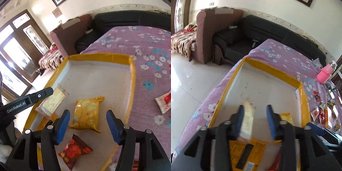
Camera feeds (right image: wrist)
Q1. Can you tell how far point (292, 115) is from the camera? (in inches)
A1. 8 inches

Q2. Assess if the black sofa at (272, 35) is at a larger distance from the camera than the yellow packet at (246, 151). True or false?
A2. True

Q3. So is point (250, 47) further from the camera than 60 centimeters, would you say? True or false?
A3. True

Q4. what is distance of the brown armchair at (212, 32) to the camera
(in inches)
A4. 34 inches

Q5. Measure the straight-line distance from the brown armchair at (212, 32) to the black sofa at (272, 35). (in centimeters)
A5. 99 centimeters

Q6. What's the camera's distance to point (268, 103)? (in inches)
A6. 8 inches

